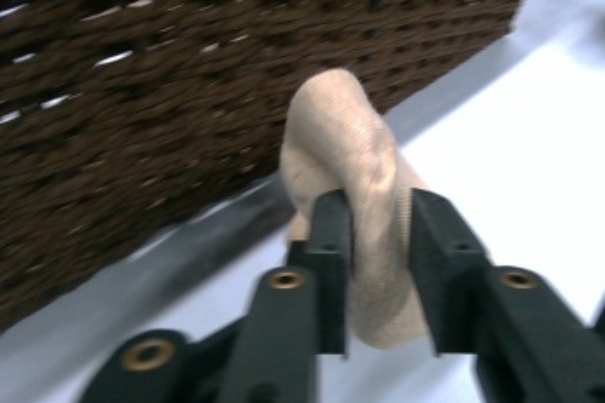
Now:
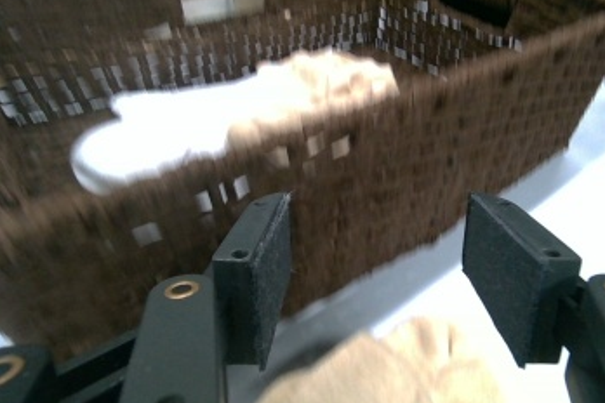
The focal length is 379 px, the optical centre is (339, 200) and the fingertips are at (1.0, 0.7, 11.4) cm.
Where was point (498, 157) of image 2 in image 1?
[435, 18]
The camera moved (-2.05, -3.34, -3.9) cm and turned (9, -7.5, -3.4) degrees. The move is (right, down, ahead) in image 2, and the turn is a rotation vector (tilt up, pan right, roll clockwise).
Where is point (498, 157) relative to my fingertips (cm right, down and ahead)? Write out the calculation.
Match in image 1: (435, 18)
Lens distortion: small
Without the rotation = (435, 18) rotated by (-9, 7.5, 3.4) degrees = (491, 88)
Shift in y = 88 - 157 = -69 px
Pixels from centre = 88 - 200 = -112 px
Depth = (focal length * move down - pixels from centre * move ahead) / shift = (379 * (-3.34) - (-112) * (-3.9)) / (-69) = (-1265.86 - 436.8) / (-69) = -1702.66 / (-69) = 24.7 cm
Right of the camera = (x - centre x) * depth / focal length = (498 - 339) * 24.7 / 379 = 10.4 cm
Down from the camera = (y - centre y) * depth / focal length = (157 - 200) * 24.7 / 379 = -2.8 cm
From the fingertips = (right, down, depth) - fingertips = (10.4, -2.8, 24.7) - (1.0, 0.7, 11.4) = (9.4, -3.5, 13.3) cm
Between the fingers? no
